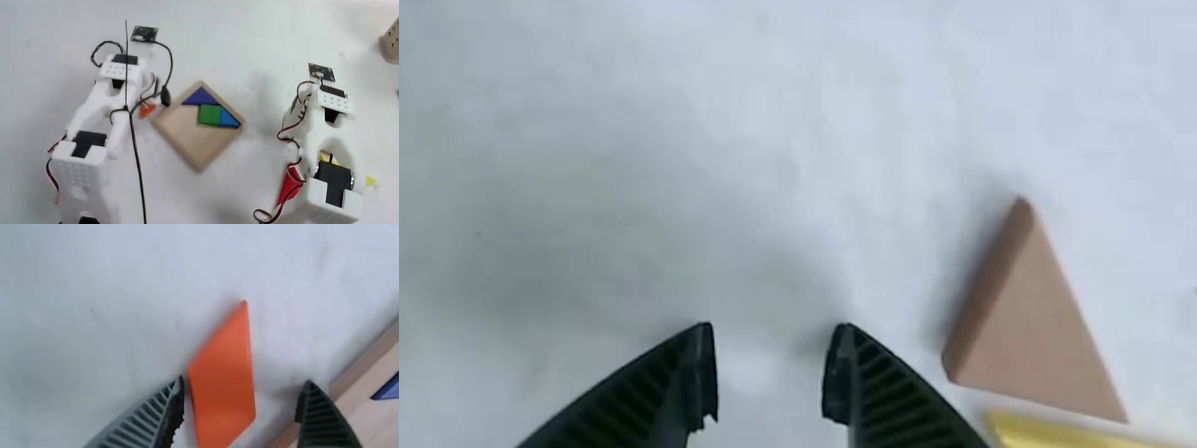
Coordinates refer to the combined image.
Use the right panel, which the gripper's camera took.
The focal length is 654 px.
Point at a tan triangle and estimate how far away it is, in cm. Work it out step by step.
Location: (1023, 315)
Edge pixels: (942, 368), (1079, 308)
Span in the image = sqrt((1079 - 942)^2 + (368 - 308)^2) = 150 px
Real span: about 2.5 cm
Depth = focal length * real span / span in the image = 654 * 2.5 / 150 = 10.9 cm
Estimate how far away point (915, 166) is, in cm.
10.6
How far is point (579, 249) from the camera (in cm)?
11.7
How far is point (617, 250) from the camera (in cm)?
11.7
